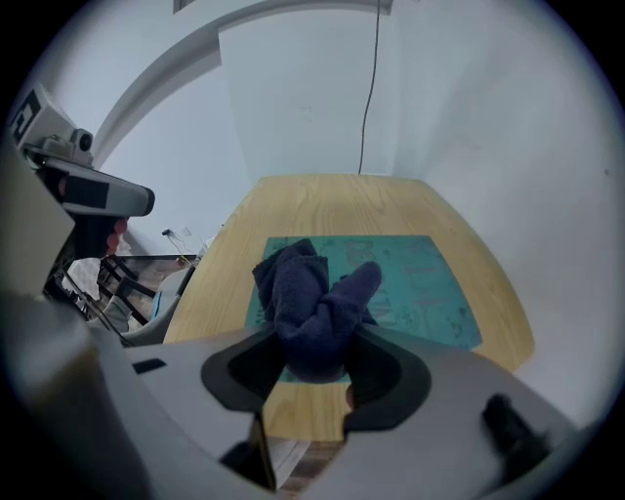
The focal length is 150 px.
Input: Is it more than 0.42 metres from the camera to pixel (441, 244)?
Output: No
Input: Is it more than 0.5 metres from the camera to pixel (216, 167)?
Output: Yes
Input: Is it more than 1 metre from the camera to pixel (289, 152)?
Output: No
